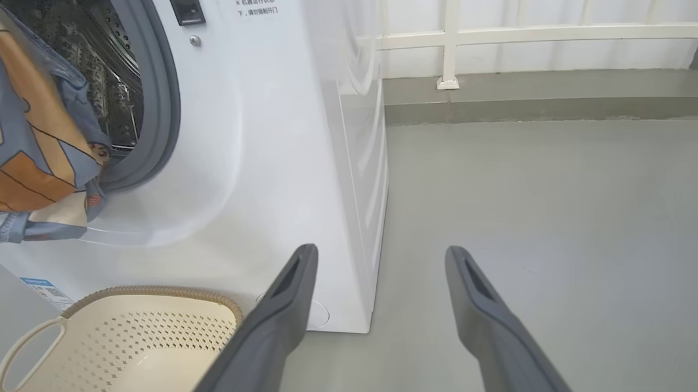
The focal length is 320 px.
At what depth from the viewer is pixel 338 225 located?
33.4cm

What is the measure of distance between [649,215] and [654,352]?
0.998 feet

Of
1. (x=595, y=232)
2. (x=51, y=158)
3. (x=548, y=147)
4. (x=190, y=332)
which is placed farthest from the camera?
(x=548, y=147)

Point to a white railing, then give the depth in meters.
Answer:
(541, 31), 0.850 meters

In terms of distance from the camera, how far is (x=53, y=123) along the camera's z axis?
28.7 centimetres

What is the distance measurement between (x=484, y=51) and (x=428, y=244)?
0.714 metres

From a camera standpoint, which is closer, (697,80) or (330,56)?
(330,56)

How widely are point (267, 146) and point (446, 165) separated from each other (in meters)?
0.610

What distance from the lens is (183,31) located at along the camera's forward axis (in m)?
0.251

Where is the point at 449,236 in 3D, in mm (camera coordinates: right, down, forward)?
(199, 80, 620)

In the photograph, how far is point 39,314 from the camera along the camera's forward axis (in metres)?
0.621

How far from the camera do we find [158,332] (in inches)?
20.14

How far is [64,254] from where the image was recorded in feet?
1.485

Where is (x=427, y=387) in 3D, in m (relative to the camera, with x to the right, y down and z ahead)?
(0.107, 0.261, 0.422)

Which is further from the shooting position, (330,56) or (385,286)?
(385,286)

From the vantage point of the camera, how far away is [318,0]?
231 mm

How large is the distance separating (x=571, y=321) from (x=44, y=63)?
2.301 feet

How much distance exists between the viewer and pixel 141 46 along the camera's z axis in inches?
10.26
